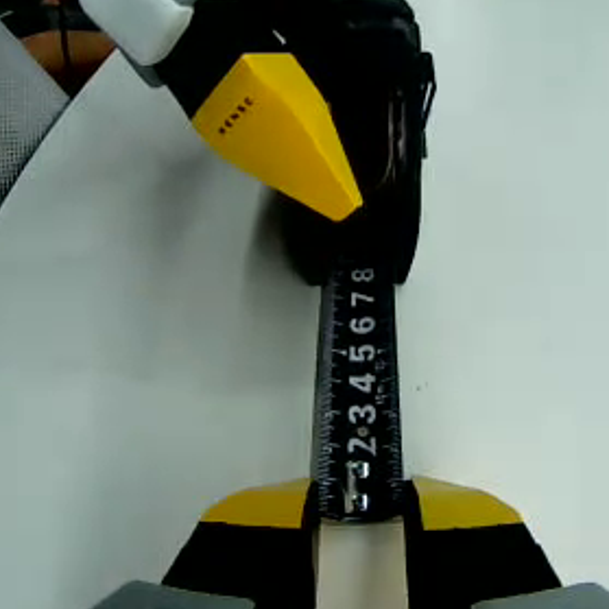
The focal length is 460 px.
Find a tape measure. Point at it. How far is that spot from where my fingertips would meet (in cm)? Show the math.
Where the fingertips would meet: pixel (363, 473), depth ≈ 12.5 cm
Tape measure: pixel (359, 457), depth ≈ 11.6 cm
Ahead = object depth − fingertip depth = 11.6 − 12.5 = -0.9 cm
Right of the fingertips ≈ -0.2 cm
Down from the fingertips ≈ -0.9 cm
Total distance = √(ahead² + right² + down²) = √((-0.9)² + (-0.2)² + (-0.9)²) = 1.3 cm
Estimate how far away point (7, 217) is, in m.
0.216
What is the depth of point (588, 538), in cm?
10.8
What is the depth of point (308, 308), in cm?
16.5
